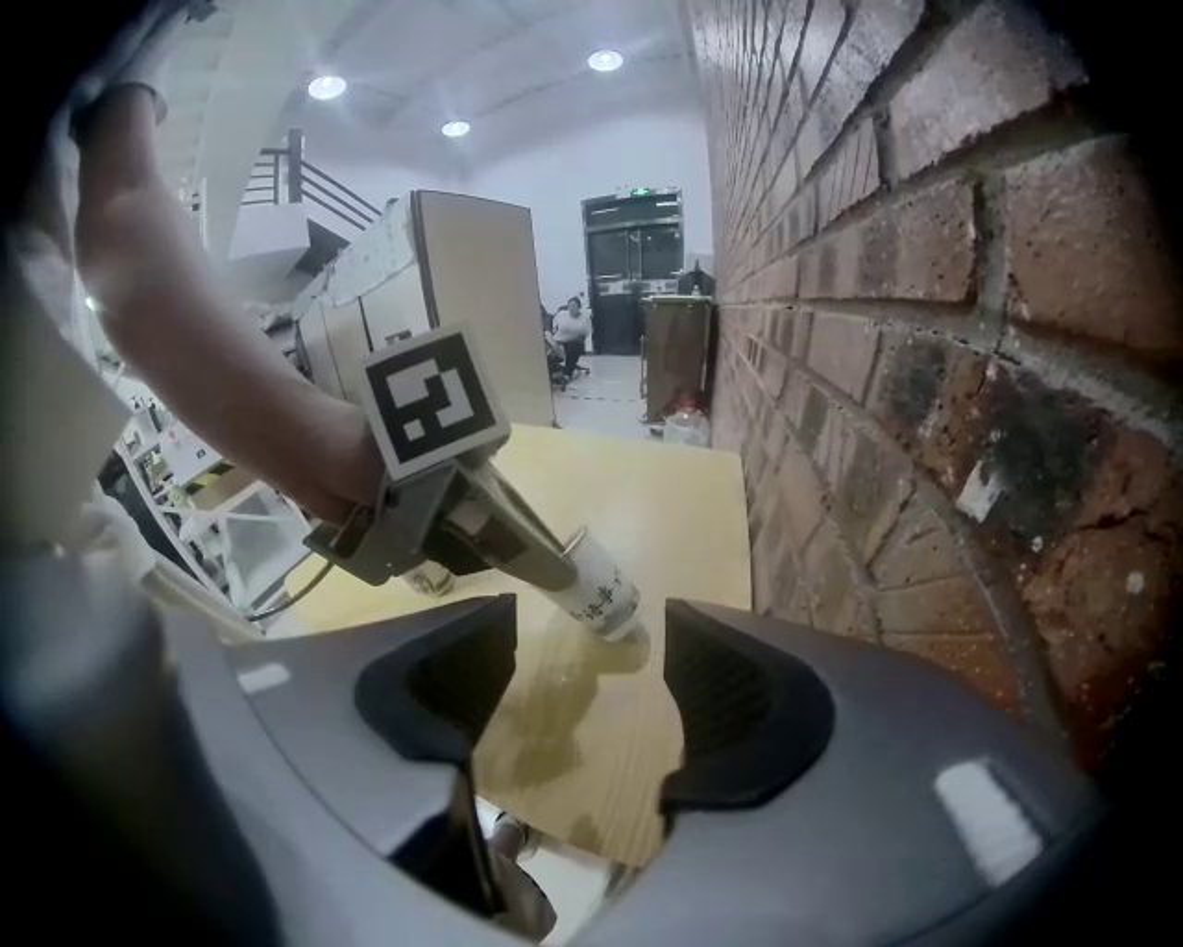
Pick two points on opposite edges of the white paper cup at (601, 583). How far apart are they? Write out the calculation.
True size ≈ 5.4 cm
Endpoints: (571, 614), (618, 567)
Apparent size = √((618 - 571)² + (614 - 567)²) = 66 px
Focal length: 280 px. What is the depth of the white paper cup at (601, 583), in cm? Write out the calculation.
Depth = focal length × true size / apparent size = 280 × 5.4 / 66 = 22.9 cm
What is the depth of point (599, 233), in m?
4.477
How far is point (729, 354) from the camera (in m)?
0.932
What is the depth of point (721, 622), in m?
0.069
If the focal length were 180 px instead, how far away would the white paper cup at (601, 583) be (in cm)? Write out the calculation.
Depth = focal length × true size / apparent size = 180 × 5.4 / 66 = 14.7 cm
